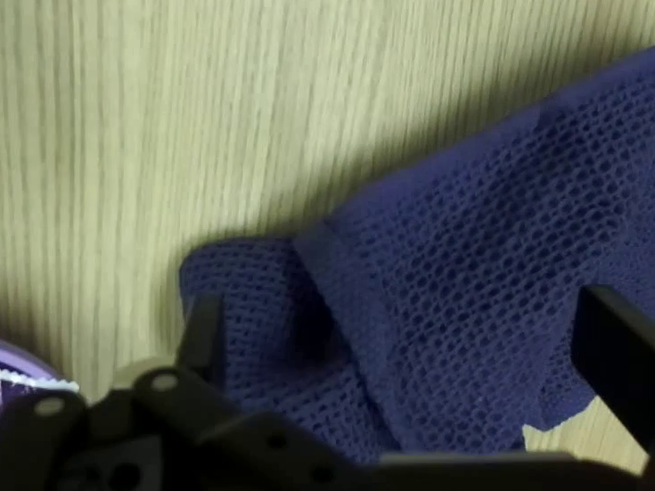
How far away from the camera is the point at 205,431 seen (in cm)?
9.6

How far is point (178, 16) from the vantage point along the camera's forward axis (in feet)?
0.682

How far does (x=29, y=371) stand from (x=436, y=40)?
0.603 feet

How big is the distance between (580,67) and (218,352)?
8.52 inches

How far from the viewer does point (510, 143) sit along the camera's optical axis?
0.798 feet

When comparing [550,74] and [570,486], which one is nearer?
[570,486]

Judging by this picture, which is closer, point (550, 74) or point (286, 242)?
point (286, 242)

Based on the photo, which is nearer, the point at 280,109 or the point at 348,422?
the point at 348,422

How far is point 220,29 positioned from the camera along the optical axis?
0.705ft

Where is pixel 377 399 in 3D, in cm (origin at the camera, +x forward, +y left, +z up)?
(21.1, -1.6, -4.9)

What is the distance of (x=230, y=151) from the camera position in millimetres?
229

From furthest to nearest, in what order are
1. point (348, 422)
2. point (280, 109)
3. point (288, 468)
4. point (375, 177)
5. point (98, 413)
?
point (375, 177) → point (280, 109) → point (348, 422) → point (98, 413) → point (288, 468)

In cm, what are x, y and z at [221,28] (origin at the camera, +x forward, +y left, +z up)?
(21.5, 3.6, 7.3)

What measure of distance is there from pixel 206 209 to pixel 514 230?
11.1 centimetres

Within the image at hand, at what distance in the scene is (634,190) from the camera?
23.7cm

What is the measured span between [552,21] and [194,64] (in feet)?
0.479

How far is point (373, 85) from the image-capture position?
0.244m

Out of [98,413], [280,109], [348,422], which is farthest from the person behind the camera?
[280,109]

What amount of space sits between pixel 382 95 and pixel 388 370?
102mm

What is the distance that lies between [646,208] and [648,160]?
7.5cm

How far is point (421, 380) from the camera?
0.238 m

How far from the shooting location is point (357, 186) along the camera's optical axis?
25.5 cm

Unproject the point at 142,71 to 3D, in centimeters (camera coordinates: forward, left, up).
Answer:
(20.9, 6.1, 5.7)
